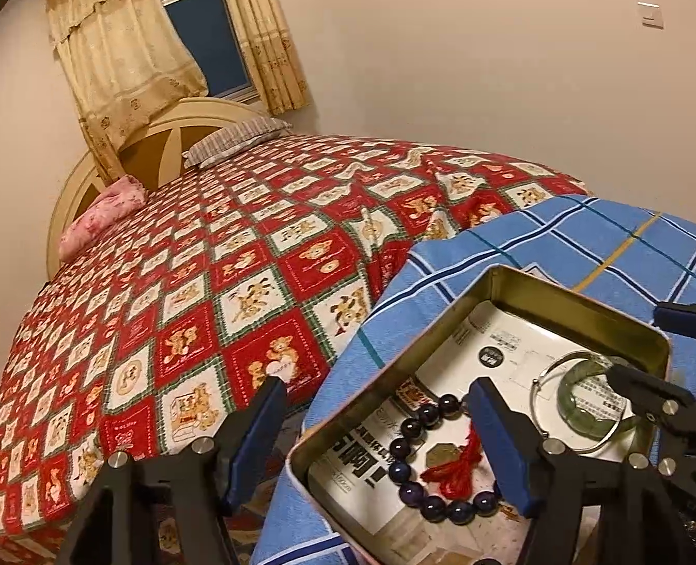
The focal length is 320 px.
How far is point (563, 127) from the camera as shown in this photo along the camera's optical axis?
976mm

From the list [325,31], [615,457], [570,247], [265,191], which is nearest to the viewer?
[615,457]

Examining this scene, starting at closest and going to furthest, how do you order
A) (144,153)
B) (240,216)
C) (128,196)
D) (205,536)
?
(205,536) → (240,216) → (128,196) → (144,153)

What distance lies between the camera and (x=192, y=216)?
80.1 cm

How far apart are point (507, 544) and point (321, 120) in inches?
94.64

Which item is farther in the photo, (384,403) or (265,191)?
(265,191)

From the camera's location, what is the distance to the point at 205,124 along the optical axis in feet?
5.446

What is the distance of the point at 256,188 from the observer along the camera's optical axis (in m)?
0.786

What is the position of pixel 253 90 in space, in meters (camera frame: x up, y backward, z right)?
(1.269, -1.759, -0.644)

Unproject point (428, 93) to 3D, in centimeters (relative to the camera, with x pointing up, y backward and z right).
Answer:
(108.4, -154.2, 42.9)

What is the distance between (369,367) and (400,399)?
0.134 ft

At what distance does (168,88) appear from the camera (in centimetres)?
144.1

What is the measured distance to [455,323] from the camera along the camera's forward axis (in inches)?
8.29

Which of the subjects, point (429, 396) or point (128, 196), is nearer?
point (429, 396)

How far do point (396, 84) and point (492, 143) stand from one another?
775mm

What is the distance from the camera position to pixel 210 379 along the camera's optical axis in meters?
0.279

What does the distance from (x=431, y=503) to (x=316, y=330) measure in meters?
0.195

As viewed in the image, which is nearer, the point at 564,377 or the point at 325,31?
the point at 564,377

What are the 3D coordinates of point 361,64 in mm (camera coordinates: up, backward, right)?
(1530, -1844, 57)

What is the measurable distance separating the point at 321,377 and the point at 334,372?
4.3cm

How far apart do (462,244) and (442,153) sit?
0.419 meters

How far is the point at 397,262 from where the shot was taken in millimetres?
335

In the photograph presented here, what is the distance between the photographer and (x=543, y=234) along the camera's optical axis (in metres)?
0.285
